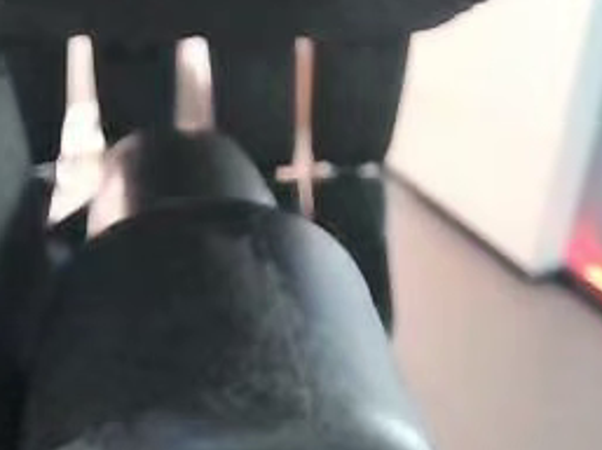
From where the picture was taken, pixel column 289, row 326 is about 73 mm away.
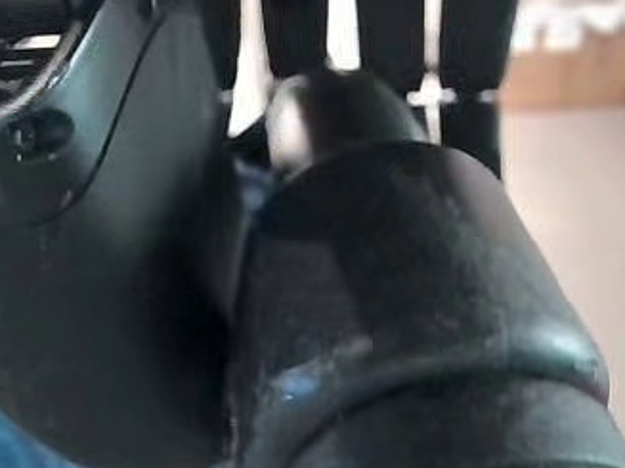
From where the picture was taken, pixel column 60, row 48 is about 59 mm away.
